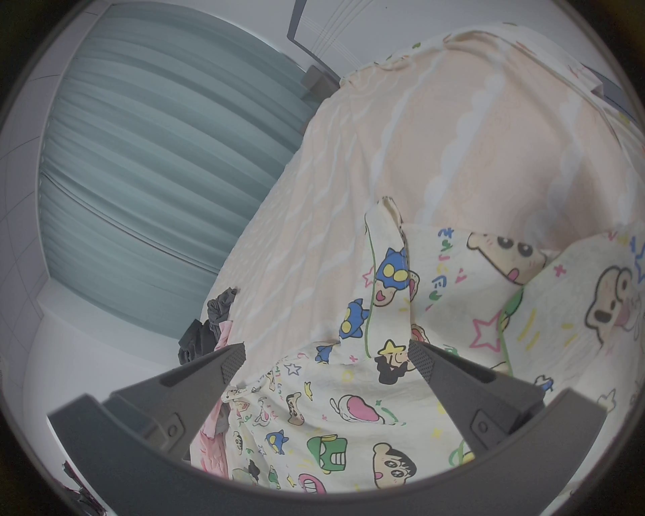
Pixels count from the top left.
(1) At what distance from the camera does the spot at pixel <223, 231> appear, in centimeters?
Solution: 129.2 cm from the camera.
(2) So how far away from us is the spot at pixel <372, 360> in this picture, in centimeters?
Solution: Close to 14.1 cm.
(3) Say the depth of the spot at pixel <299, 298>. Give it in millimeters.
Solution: Close to 276 mm.
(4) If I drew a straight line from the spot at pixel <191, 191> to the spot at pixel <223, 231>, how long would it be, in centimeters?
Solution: roughly 39.9 cm
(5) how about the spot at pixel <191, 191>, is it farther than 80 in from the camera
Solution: no
